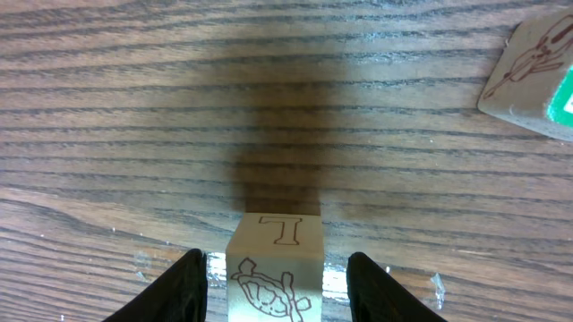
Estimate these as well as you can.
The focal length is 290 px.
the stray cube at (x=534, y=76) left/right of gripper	right
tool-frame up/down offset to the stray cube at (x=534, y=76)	6.0 cm up
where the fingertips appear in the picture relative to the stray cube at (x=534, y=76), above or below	below
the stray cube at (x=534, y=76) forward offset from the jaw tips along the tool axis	0.7 cm
